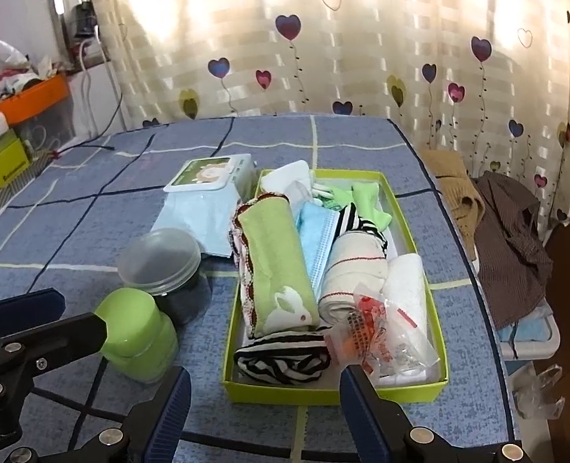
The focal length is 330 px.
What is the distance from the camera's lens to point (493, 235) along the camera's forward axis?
2.123 ft

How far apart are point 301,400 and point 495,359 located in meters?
0.166

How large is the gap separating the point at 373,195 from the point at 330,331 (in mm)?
216

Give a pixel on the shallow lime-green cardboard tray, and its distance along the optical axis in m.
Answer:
(330,394), 0.186 m

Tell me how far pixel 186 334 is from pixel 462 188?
534 mm

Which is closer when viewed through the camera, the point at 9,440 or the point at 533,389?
the point at 9,440

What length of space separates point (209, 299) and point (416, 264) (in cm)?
18.1

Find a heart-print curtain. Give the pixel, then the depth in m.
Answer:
[369,25], 0.592 m

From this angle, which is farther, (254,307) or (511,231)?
(511,231)

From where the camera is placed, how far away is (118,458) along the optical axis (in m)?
0.057

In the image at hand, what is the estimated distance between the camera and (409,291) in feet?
0.763

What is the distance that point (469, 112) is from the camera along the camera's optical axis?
2.293 feet

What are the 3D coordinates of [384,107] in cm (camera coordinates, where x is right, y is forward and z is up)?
(23.8, 72.1, 30.6)

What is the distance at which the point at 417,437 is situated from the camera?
6.6cm

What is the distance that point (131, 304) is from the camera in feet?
0.678

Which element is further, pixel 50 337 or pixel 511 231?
pixel 511 231

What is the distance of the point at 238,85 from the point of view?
0.674 m

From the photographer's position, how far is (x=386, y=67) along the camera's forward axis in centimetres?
65.9

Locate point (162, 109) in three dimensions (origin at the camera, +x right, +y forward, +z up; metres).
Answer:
(-0.290, 0.718, 0.309)
